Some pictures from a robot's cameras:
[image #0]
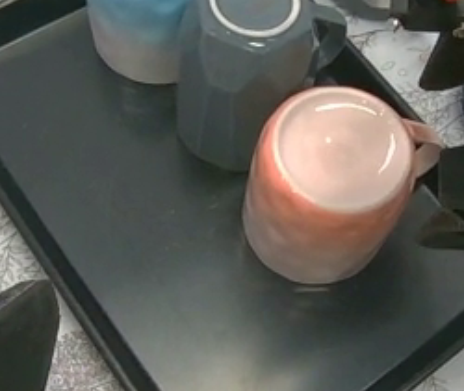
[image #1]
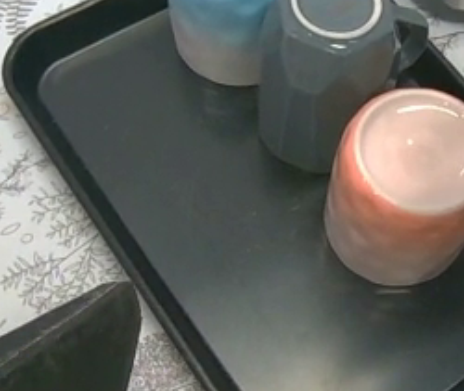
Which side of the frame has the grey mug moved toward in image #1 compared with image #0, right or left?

right

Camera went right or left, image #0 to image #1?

left

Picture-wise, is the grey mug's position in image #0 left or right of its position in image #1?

left

